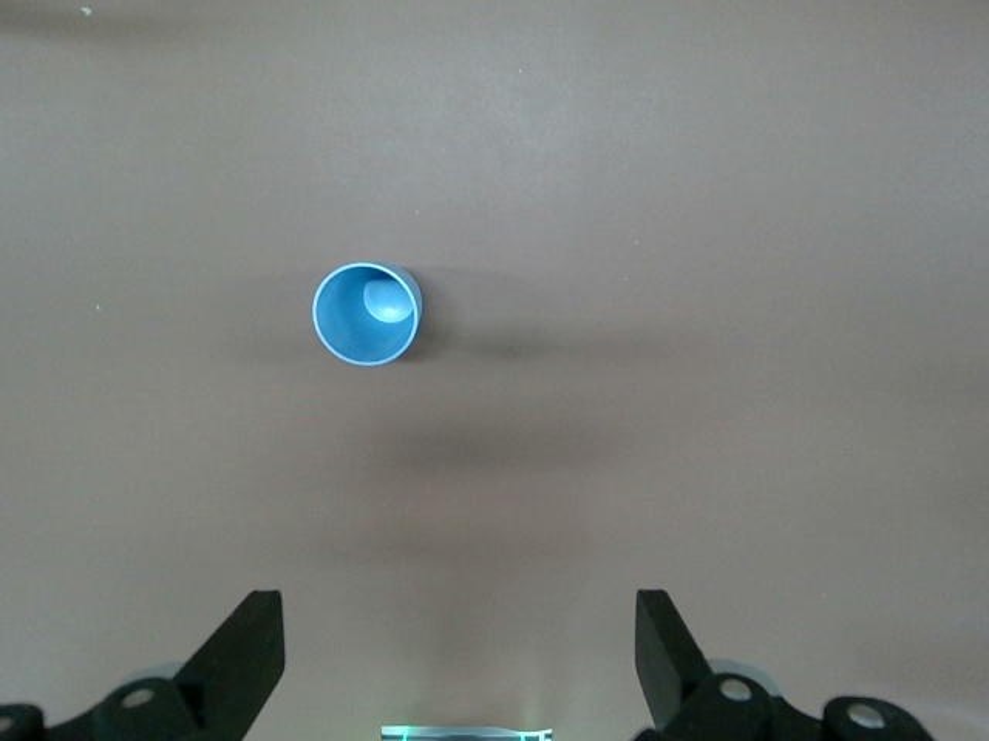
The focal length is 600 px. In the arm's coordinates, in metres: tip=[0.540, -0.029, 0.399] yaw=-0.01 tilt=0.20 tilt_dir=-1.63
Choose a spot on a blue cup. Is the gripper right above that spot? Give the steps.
Blue cup: pixel (368, 301)
Going straight down, the gripper lands at: (491, 318)
Offset right in the image ≈ -0.110 m
Offset up in the image ≈ 0.020 m
Image right, in the arm's axes = (cos(yaw), sin(yaw)) = (cos(-0.01), sin(-0.01)) = (1.000, -0.010)
Image up, in the arm's axes = (-sin(yaw), cos(yaw)) = (0.010, 1.000)
Move = offset right × image right + offset up × image up = -0.110 × (1.000, -0.010) + 0.020 × (0.010, 1.000) = (-0.110, 0.021) m
Target = tip + move = (0.540, -0.029) + (-0.110, 0.021) = (0.430, -0.008) m
Length of the move = √((-0.110)² + 0.021²) = 0.112 m
Lined up (within 0.02 m)? 0.112 ≥ 0.02, so no
